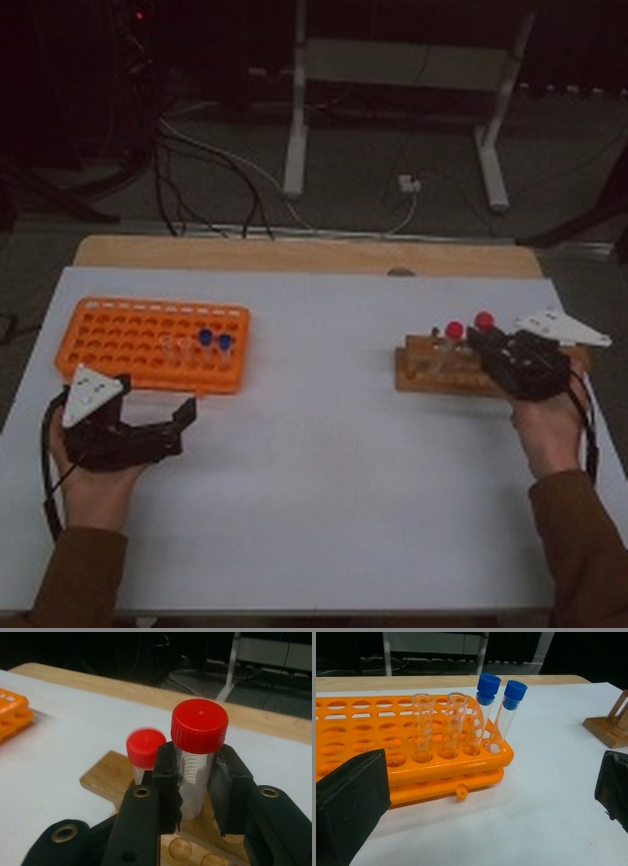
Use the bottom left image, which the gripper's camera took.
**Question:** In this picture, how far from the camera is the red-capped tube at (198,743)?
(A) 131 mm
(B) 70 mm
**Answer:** (B)

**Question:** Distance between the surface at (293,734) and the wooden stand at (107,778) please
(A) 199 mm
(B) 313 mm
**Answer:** (B)

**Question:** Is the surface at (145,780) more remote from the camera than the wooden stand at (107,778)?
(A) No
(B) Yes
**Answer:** (A)

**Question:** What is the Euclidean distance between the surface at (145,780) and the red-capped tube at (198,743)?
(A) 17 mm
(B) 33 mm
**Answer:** (B)

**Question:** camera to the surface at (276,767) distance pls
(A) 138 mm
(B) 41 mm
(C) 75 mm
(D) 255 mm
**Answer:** (D)

